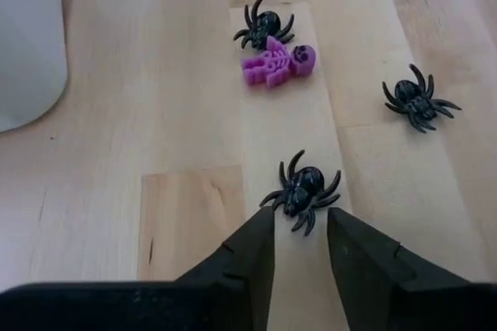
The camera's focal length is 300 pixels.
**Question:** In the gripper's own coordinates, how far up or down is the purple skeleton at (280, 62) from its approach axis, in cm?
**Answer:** Up: 5.4 cm.

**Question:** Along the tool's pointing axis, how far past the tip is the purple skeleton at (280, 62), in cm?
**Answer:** About 4.7 cm.

